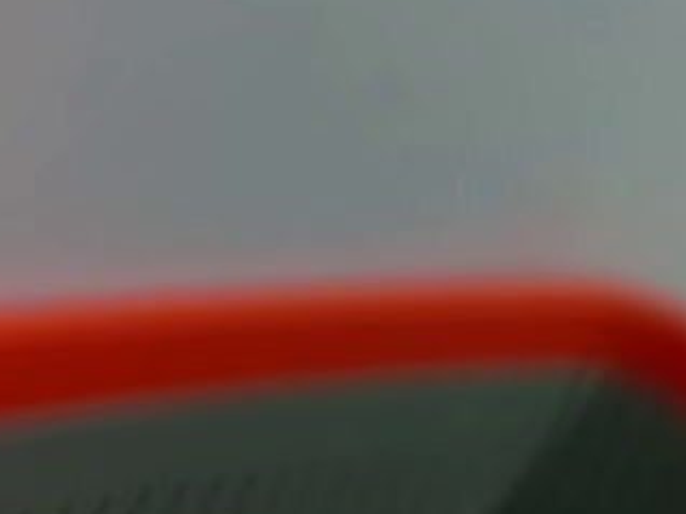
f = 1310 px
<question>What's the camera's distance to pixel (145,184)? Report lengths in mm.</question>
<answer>approx. 297 mm</answer>
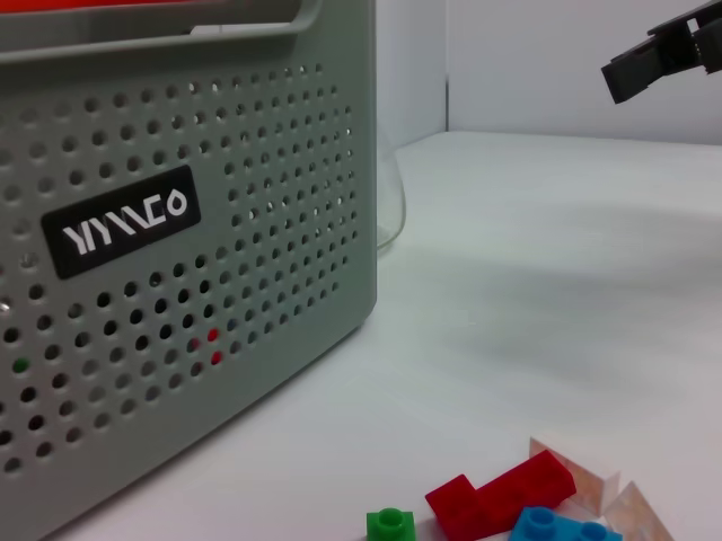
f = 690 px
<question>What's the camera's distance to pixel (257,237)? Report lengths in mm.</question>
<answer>approx. 282 mm</answer>
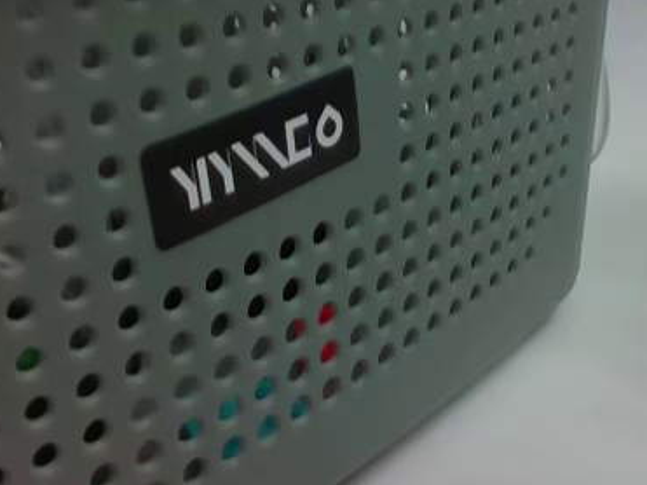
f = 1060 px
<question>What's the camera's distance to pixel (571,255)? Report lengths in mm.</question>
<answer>approx. 346 mm</answer>
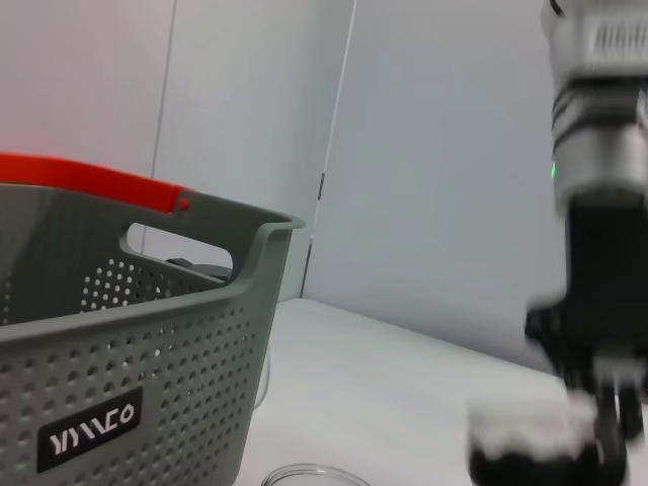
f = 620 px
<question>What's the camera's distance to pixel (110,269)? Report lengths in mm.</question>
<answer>approx. 511 mm</answer>
